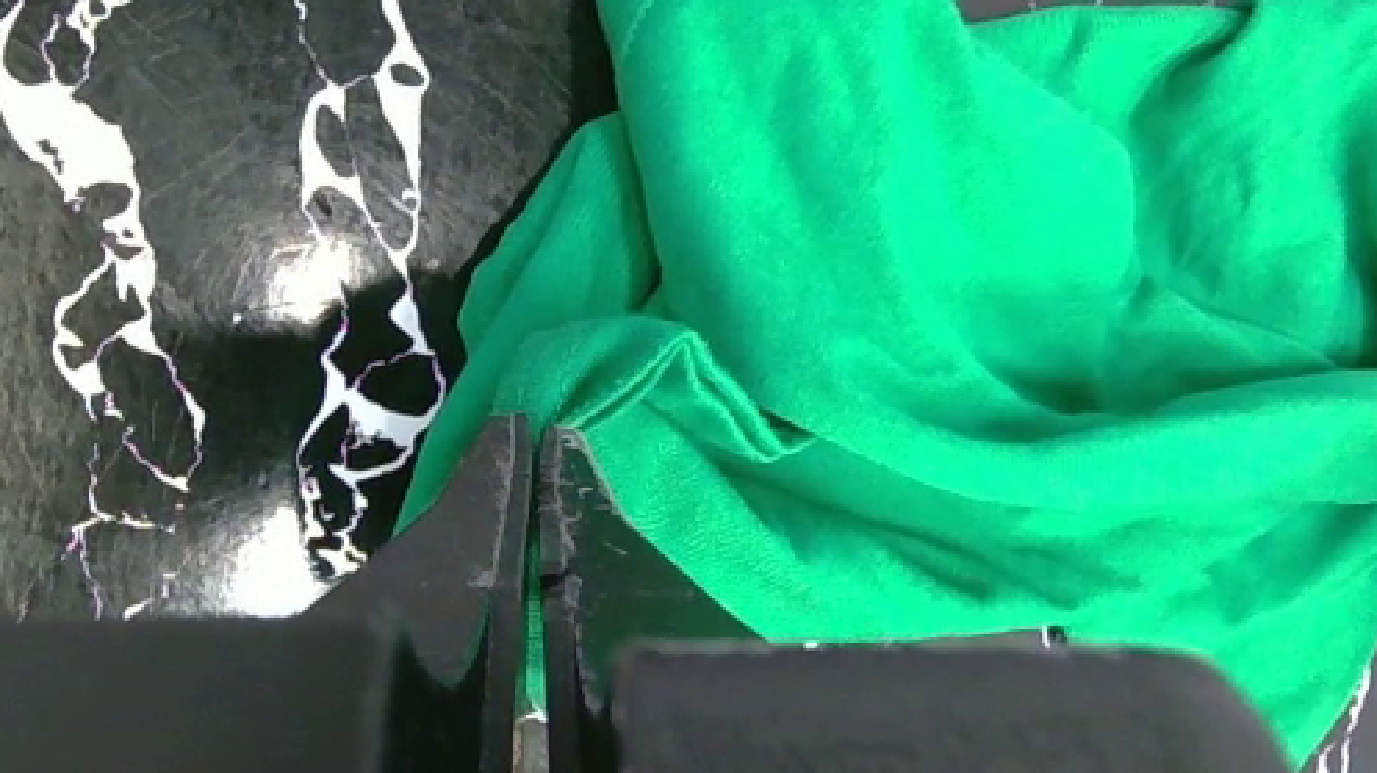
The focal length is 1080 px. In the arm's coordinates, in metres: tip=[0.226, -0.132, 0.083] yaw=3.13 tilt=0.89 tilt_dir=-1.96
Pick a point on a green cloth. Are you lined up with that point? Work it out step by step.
Green cloth: at (940, 322)
Going straight down, the gripper lands at: (390, 394)
Offset right in the picture ≈ 0.096 m
Offset up in the picture ≈ 0.016 m
Picture right, in the arm's axes = (cos(yaw), sin(yaw)) = (cos(3.13), sin(3.13)) = (-1.000, 0.012)
Picture up, in the arm's axes = (-sin(yaw), cos(yaw)) = (-0.012, -1.000)
Move = offset right × picture right + offset up × picture up = 0.096 × (-1.000, 0.012) + 0.016 × (-0.012, -1.000) = (-0.096, -0.015) m
Goal = tip + move = (0.226, -0.132) + (-0.096, -0.015) = (0.130, -0.147) m
Distance to move = √((-0.096)² + (-0.015)²) = 0.097 m
Lined up (within 0.02 m)? 0.097 ≥ 0.02, so no
